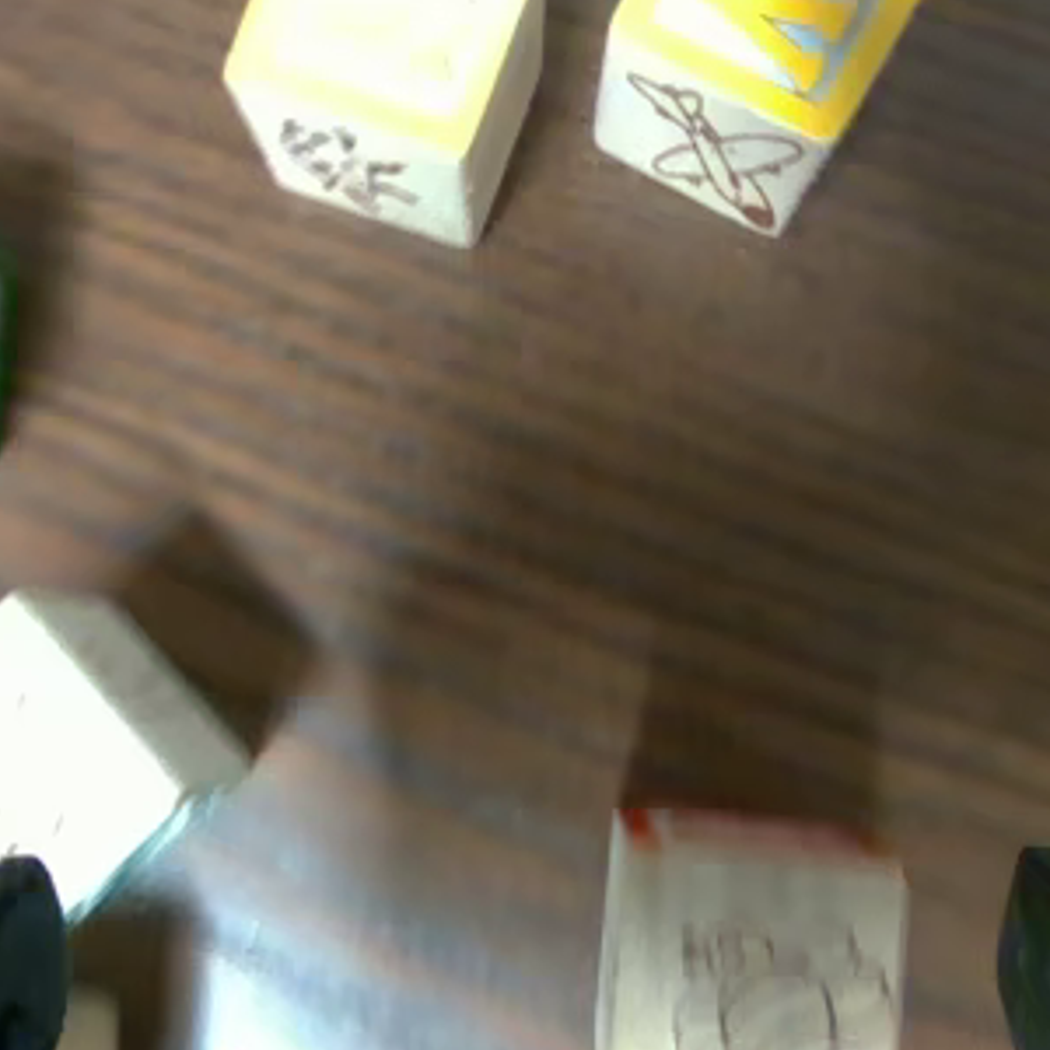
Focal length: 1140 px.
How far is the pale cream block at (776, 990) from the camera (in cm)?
12.1
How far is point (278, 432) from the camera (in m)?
0.156
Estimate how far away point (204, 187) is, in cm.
16.0
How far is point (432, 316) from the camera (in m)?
0.158
